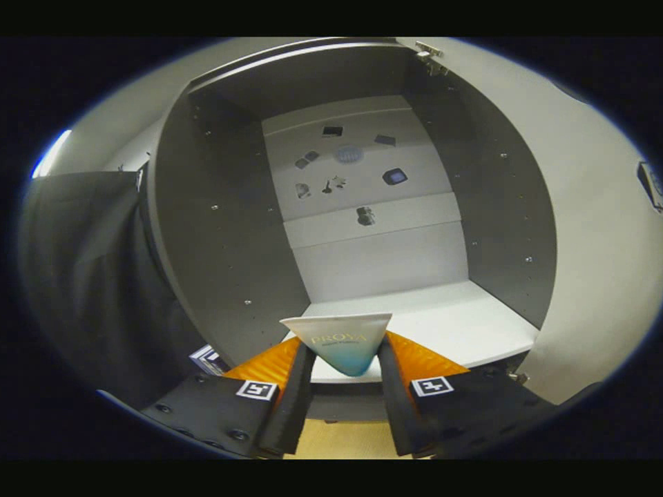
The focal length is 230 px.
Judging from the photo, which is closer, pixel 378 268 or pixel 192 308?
pixel 192 308

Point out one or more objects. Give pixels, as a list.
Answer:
- tube [340,343]

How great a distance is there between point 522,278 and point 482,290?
15.7 centimetres

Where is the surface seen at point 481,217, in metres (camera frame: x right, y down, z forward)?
(0.253, -0.064, 0.320)

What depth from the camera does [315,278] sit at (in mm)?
517

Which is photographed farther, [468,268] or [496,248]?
[468,268]

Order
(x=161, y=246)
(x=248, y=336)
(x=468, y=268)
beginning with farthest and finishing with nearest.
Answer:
1. (x=468, y=268)
2. (x=248, y=336)
3. (x=161, y=246)

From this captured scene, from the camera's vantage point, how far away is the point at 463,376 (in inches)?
2.73

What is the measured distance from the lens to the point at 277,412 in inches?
2.45

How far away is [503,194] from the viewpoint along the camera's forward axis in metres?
0.23

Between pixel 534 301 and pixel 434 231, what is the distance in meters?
0.29

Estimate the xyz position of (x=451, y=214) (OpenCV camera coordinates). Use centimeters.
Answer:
(25.8, -8.8, 43.8)

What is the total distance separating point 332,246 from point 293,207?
13.8 cm

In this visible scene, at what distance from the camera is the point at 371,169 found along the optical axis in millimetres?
469

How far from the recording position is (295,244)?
20.11 inches

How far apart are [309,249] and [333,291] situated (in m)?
0.12

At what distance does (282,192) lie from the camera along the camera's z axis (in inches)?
19.91

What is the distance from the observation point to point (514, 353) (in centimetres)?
17.3
